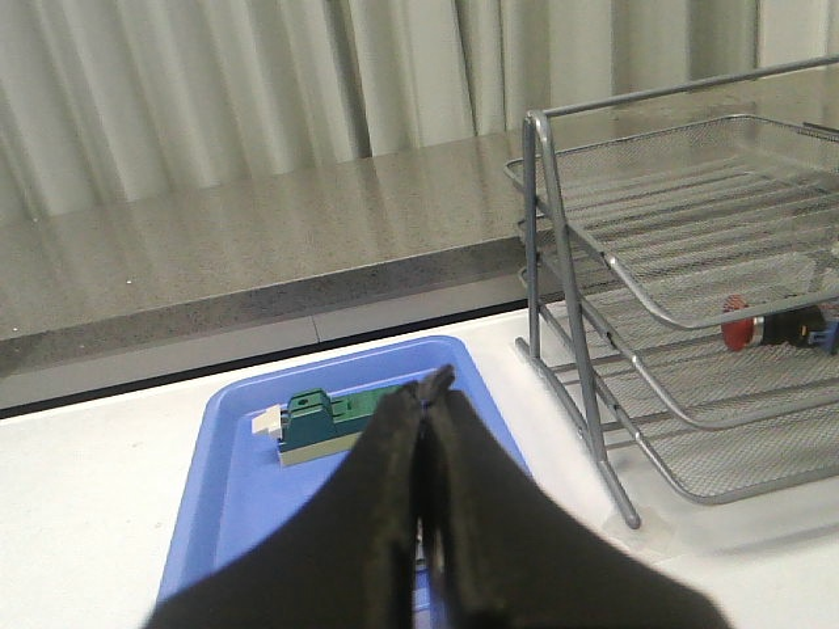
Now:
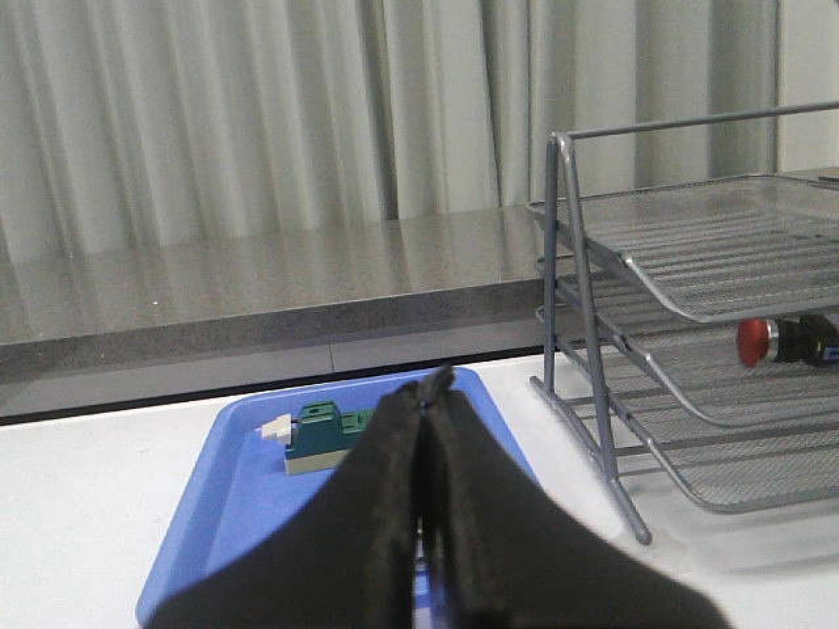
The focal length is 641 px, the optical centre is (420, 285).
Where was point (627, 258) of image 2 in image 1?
[610, 259]
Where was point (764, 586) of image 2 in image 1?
[748, 568]
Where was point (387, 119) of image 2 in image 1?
[351, 50]
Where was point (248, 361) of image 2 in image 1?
[231, 338]
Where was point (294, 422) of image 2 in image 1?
[284, 413]
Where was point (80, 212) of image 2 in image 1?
[38, 173]
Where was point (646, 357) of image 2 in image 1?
[633, 358]
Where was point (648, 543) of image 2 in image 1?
[637, 527]
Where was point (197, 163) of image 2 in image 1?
[154, 110]
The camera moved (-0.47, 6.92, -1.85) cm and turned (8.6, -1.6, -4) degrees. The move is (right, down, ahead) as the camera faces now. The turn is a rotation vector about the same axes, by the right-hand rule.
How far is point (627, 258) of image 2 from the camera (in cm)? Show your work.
Match in image 1: (610, 259)
Lens distortion: small
Corrected for the turn = (610, 259) rotated by (-8.6, 1.6, 4) degrees = (629, 370)
Shift in y = 370 - 258 = 112 px
Pixels from centre = 370 - 285 = 85 px
Depth = (focal length * move down - pixels from centre * move ahead) / shift = (641 * 6.92 - 85 * (-1.85)) / 112 = (4435.72 - (-157.25)) / 112 = 4592.97 / 112 = 41.0 cm
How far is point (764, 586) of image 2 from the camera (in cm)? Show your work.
Match in image 1: (748, 568)
Lens distortion: small
Corrected for the turn = (748, 568) rotated by (-8.6, 1.6, 4) degrees = (775, 724)
Shift in y = 724 - 586 = 138 px
Pixels from centre = 724 - 285 = 439 px
Depth = (focal length * move down - pixels from centre * move ahead) / shift = (641 * 6.92 - 439 * (-1.85)) / 138 = (4435.72 - (-812.15)) / 138 = 5247.87 / 138 = 38.0 cm
